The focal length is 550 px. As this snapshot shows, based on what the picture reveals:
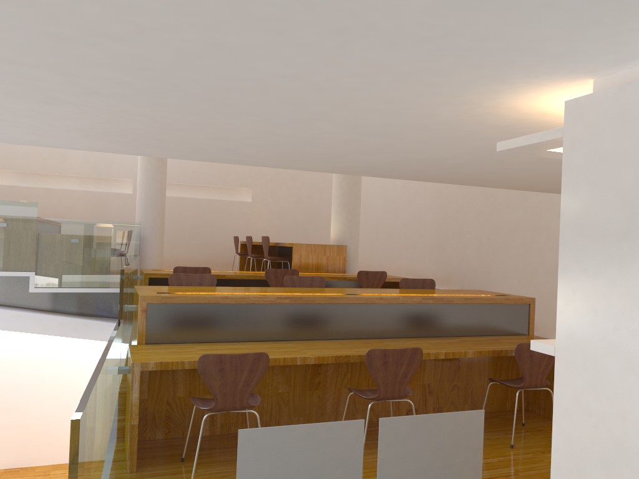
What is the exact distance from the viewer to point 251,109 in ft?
3.55

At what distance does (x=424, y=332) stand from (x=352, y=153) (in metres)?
3.01

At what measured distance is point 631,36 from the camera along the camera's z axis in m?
0.65

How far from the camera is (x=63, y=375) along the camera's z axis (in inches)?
378

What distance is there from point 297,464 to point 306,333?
6.75 ft

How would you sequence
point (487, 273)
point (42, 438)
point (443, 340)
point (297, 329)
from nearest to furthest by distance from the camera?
point (297, 329) < point (443, 340) < point (487, 273) < point (42, 438)

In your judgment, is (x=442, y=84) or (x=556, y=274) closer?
(x=442, y=84)

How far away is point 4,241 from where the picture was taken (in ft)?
19.5

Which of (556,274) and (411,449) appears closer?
(411,449)

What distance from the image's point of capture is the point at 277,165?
185 centimetres

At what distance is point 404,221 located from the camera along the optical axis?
9.65 m

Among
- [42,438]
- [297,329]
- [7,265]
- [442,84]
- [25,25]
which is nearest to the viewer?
[25,25]

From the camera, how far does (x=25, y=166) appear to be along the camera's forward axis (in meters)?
9.37

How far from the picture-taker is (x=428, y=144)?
1.37 m

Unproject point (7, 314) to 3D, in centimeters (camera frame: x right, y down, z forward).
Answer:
(-334, 81, 593)

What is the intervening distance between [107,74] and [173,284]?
12.3 ft

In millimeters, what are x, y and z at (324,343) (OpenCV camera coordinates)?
(33, 724, 3855)

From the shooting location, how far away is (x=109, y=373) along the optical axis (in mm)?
2613

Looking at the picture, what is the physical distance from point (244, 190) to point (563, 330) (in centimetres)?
1034

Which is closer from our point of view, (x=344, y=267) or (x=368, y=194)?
(x=344, y=267)

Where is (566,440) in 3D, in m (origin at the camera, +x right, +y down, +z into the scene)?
(0.36, 0.29, 0.80)

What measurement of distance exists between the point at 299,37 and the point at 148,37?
0.64 feet

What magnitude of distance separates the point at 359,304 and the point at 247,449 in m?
2.33
